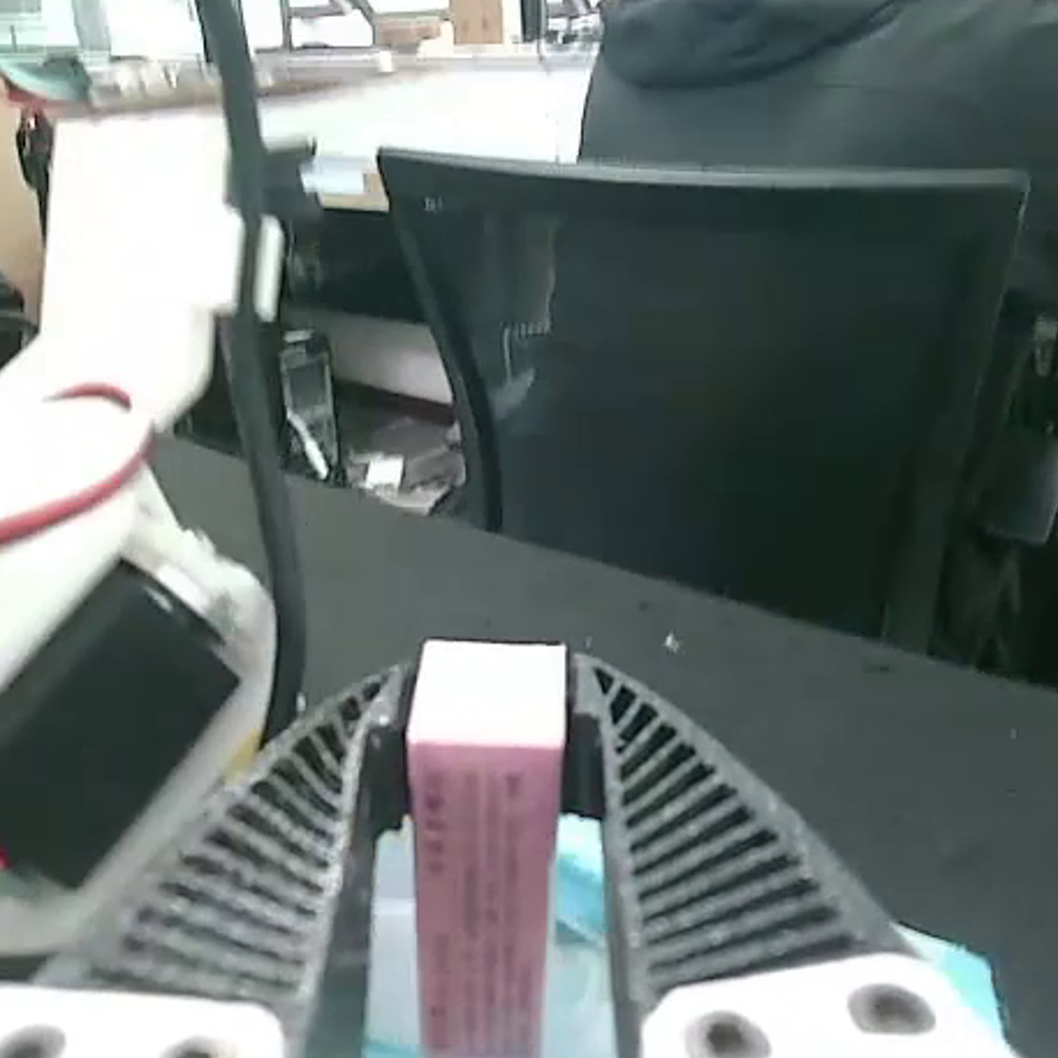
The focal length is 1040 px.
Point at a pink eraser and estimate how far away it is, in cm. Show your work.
Location: (482, 897)
Opposite edges: (414, 856), (551, 862)
Span in the image = sqrt((551 - 414)^2 + (862 - 856)^2) = 137 px
Physical span: about 1.6 cm
Distance = focal length * physical span / span in the image = 1040 * 1.6 / 137 = 12.1 cm
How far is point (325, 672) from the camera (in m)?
0.445
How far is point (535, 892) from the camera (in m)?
0.129
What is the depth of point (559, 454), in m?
0.825
